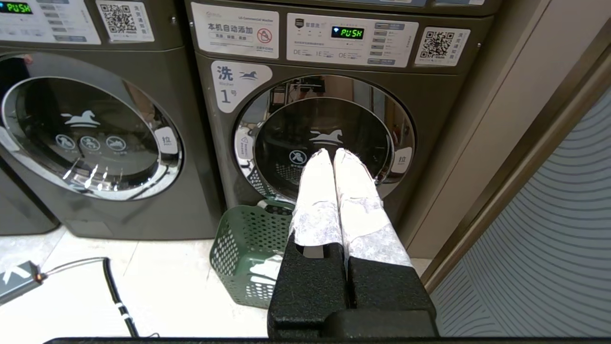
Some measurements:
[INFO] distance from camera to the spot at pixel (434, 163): 1.019 m
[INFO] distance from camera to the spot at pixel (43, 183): 1.059 m
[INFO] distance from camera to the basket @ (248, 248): 1.271 m
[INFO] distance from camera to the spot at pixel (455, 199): 1.088 m
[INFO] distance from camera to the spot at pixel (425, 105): 0.810 m
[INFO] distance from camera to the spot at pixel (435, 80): 0.758 m
